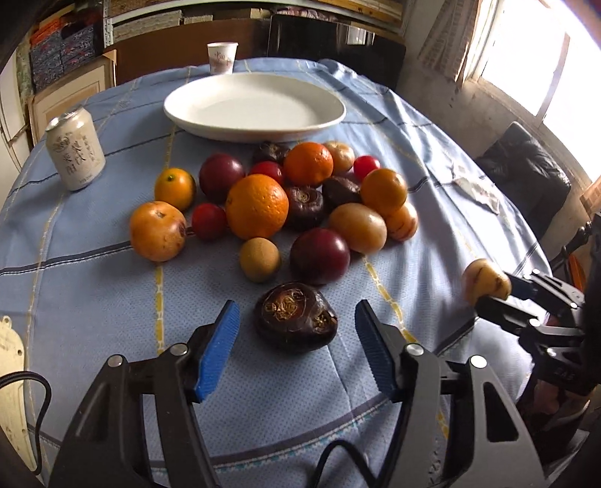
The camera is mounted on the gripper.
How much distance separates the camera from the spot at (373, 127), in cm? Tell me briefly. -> It's 33.5 centimetres away.
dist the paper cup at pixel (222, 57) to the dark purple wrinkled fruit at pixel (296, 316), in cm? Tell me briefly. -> Looks like 55.7 centimetres.
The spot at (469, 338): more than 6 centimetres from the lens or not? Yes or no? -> yes
